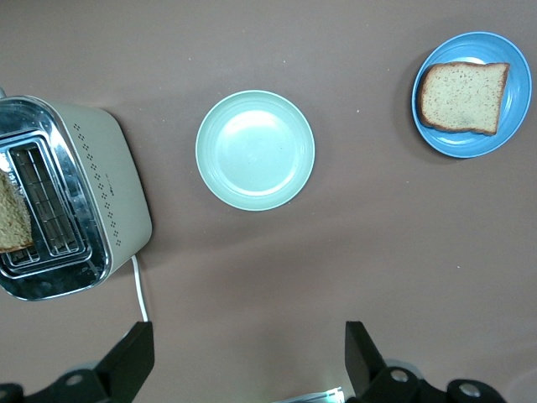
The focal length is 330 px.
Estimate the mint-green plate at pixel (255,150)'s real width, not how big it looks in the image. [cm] About 19.9 centimeters, judging by the image.
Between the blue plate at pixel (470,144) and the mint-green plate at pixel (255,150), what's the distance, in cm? 37.2 centimeters
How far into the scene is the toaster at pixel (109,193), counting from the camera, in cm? The toaster at pixel (109,193) sits about 44.1 centimeters away.
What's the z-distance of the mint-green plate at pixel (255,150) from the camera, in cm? 55.8 centimeters from the camera.
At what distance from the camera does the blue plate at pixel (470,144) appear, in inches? That's 22.0 inches.
